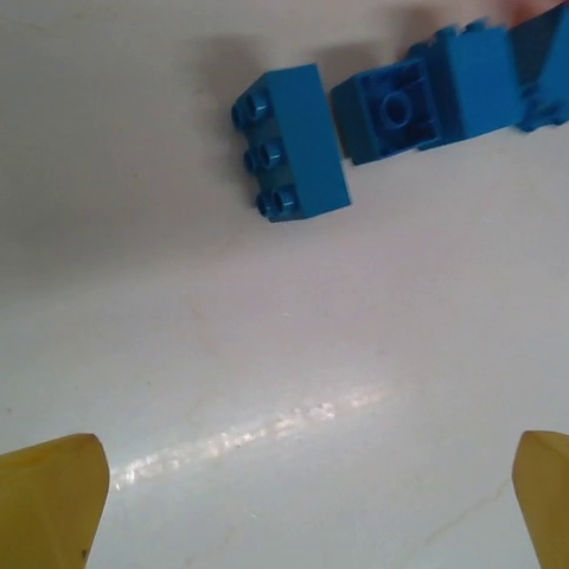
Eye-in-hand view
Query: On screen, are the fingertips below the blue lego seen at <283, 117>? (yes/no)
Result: yes
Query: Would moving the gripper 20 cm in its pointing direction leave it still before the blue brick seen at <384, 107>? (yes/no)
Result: no
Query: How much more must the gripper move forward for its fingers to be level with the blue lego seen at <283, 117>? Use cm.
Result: approx. 8.6 cm
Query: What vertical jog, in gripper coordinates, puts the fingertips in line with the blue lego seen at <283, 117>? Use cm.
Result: up 5.6 cm
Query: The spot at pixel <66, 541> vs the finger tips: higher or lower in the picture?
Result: lower
